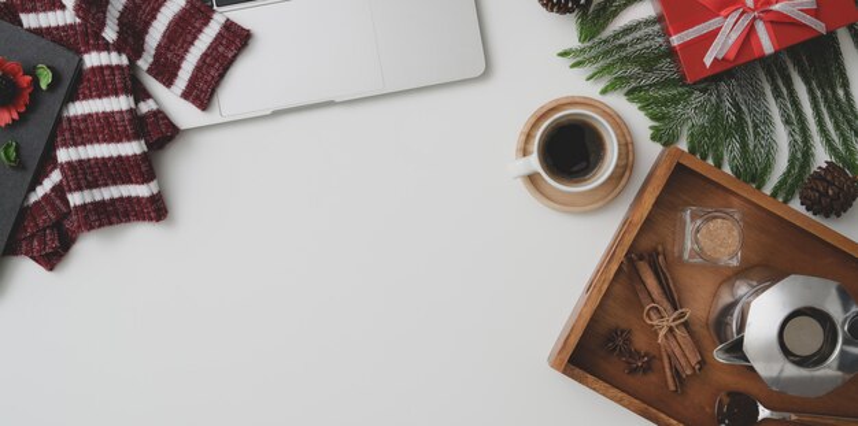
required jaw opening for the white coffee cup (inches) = 2.6
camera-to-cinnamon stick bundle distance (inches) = 30.6
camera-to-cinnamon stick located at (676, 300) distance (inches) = 30.7
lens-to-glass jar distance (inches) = 30.3
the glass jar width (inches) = 2.0
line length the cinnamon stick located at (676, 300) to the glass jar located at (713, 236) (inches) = 2.3
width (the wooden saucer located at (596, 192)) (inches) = 3.7
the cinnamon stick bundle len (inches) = 4.4
